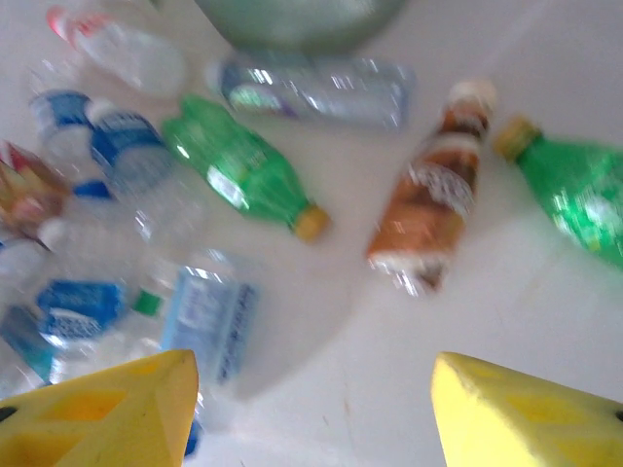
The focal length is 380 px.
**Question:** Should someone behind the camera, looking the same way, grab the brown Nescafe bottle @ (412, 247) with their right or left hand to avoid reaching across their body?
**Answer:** right

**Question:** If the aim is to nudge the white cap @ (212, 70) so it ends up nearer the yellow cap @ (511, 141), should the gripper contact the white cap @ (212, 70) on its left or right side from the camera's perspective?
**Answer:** left

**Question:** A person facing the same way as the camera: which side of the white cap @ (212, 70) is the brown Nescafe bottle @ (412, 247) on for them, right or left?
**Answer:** right

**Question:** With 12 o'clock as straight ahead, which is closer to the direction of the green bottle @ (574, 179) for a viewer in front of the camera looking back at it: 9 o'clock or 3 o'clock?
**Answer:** 9 o'clock

